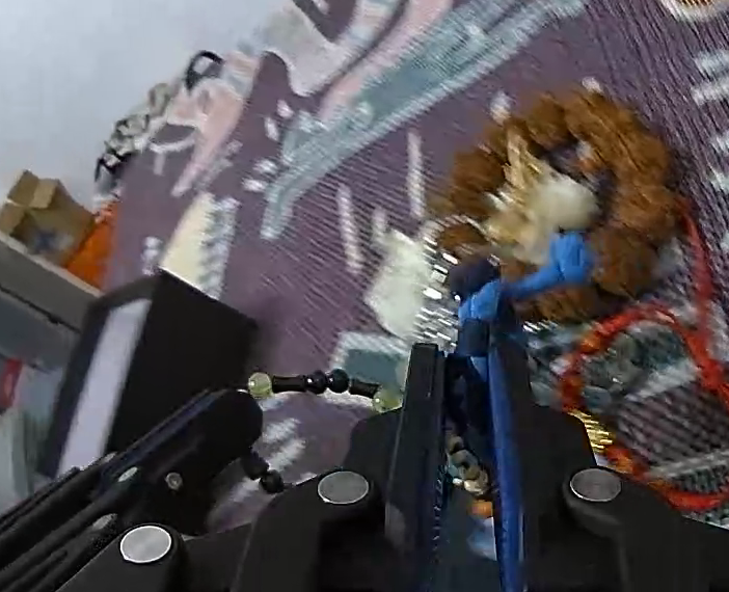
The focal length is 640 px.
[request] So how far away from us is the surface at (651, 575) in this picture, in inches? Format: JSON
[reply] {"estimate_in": 2.4}
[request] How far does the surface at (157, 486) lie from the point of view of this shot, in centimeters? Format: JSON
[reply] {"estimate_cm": 16.7}
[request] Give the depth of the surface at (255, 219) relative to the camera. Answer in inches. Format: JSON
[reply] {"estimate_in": 15.2}
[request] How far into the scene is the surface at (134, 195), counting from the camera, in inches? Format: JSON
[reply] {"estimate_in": 23.1}
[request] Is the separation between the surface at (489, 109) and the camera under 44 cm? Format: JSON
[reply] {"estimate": true}
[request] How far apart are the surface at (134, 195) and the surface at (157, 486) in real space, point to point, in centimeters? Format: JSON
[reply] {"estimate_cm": 47.3}
